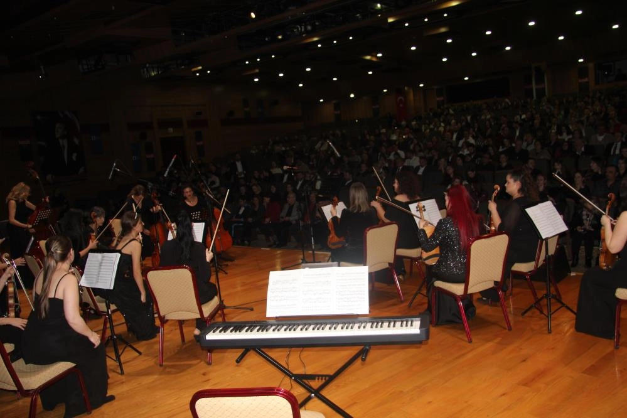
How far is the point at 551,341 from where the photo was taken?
392cm

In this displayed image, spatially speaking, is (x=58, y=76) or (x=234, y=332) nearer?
(x=234, y=332)

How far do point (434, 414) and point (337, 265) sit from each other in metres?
1.06

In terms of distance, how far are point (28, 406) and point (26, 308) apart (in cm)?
316

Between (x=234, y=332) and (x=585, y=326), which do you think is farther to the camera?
(x=585, y=326)

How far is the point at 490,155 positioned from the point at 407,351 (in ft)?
22.4

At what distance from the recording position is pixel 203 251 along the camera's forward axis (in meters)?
4.52

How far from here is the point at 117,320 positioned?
5.69 m

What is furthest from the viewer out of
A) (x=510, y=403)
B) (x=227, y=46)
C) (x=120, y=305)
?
(x=227, y=46)

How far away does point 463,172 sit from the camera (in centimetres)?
949

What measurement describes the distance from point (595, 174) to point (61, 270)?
677cm

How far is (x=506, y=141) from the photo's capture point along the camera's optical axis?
9930 mm

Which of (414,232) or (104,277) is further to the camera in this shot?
(414,232)

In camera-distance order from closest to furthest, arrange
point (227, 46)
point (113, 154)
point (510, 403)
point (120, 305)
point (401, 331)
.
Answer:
point (401, 331) → point (510, 403) → point (120, 305) → point (227, 46) → point (113, 154)

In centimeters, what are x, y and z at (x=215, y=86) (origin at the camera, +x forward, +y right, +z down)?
(1986, -382, -478)

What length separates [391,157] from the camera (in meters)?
12.1

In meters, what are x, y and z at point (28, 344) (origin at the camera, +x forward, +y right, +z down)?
(3.32, -1.86, 0.88)

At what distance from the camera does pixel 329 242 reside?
20.0 feet

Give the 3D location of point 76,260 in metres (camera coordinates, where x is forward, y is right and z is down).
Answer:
(6.09, -2.84, 0.61)

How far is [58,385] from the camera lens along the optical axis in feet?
11.8

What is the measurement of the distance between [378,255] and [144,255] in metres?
4.99

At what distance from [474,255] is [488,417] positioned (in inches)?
52.1

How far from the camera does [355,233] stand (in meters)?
5.67
